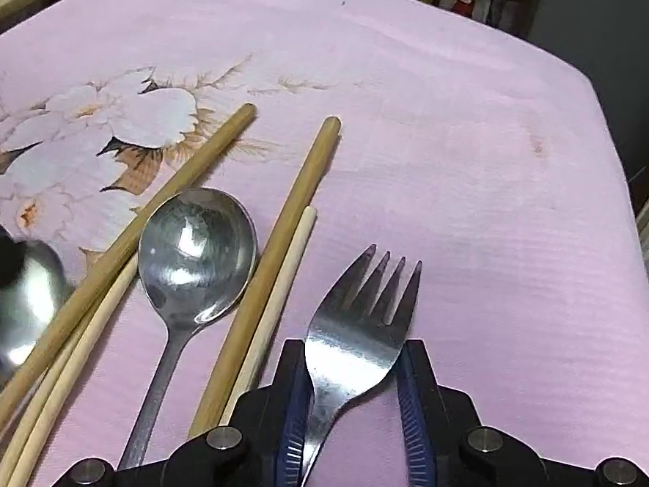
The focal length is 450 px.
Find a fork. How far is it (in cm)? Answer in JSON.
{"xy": [353, 344], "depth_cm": 11.9}
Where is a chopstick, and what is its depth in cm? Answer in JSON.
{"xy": [109, 265], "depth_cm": 13.8}
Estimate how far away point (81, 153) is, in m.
0.18
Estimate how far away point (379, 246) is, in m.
0.16
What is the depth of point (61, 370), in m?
0.11
